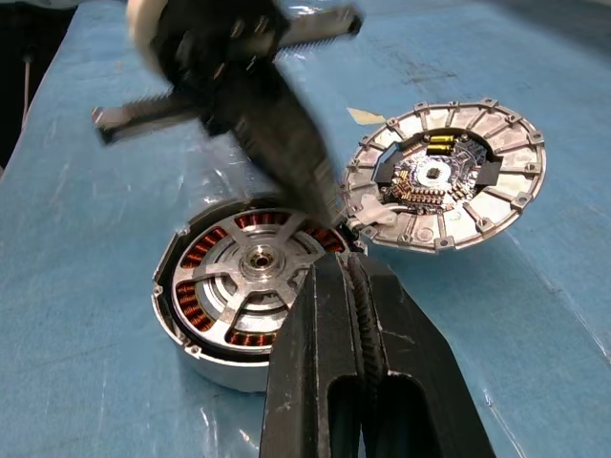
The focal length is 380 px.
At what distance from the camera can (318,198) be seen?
146 millimetres

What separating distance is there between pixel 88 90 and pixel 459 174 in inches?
14.05

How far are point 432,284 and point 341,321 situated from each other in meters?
0.139

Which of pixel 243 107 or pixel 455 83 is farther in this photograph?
pixel 455 83

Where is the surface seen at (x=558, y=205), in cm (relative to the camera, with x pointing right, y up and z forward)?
(16.2, 1.5, 23.2)

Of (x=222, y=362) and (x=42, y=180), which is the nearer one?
(x=222, y=362)

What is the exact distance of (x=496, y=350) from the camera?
168mm

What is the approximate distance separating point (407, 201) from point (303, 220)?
0.051 metres

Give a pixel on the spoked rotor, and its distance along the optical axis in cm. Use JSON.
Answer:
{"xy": [255, 262], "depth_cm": 16.9}

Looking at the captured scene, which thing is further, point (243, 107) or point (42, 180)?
point (42, 180)

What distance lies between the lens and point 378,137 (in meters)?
0.206

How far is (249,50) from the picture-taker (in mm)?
142

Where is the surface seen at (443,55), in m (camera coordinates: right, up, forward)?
(0.153, 0.186, 0.396)

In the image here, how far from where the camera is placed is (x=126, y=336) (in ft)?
0.580

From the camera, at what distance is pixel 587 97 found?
1.065 ft

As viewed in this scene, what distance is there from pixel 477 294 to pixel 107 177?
24.8 cm

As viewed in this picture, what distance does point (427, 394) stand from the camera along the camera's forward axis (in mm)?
56

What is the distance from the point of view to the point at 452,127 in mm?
187
